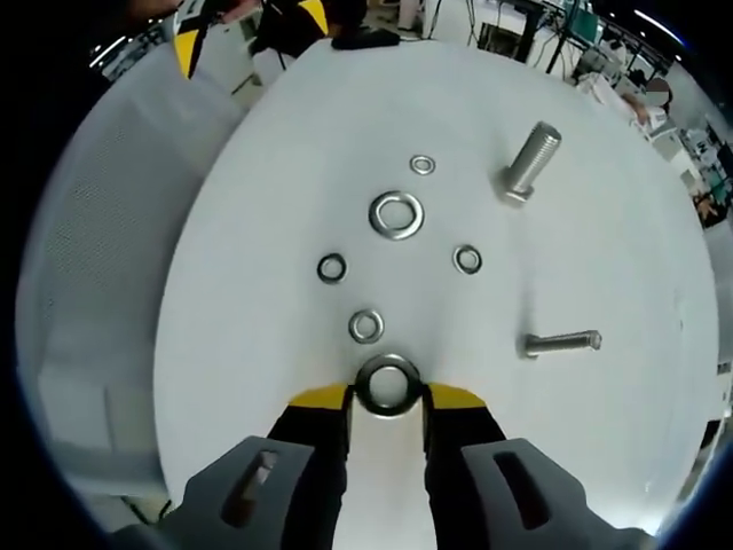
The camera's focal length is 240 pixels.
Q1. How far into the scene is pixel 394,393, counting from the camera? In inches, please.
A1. It's 4.7 in away.

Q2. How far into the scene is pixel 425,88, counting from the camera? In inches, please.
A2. It's 7.9 in away.

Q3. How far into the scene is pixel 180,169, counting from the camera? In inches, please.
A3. It's 6.6 in away.

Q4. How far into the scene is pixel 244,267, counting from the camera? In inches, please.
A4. It's 5.7 in away.

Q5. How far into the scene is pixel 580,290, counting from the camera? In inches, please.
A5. It's 5.2 in away.

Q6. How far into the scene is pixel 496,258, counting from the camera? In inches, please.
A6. It's 5.5 in away.

